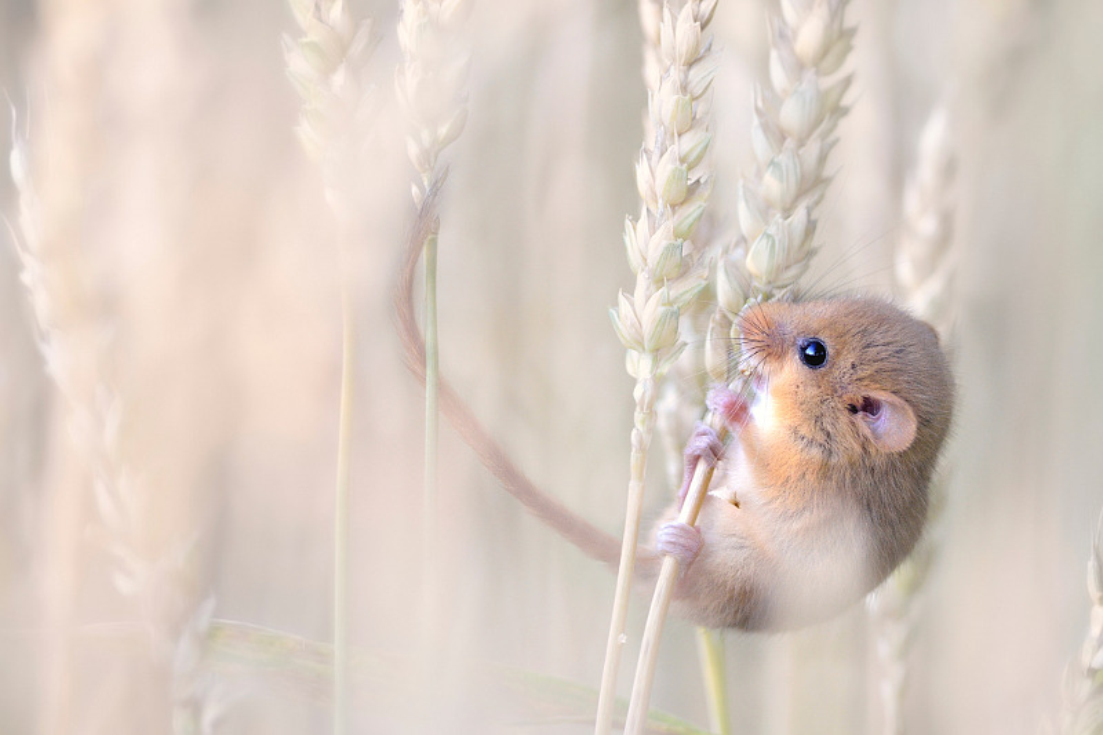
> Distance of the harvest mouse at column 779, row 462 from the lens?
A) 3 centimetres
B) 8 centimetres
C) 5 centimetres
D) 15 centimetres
D)
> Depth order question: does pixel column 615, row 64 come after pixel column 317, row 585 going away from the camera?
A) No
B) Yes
B)
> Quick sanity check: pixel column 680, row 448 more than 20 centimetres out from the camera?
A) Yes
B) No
B)
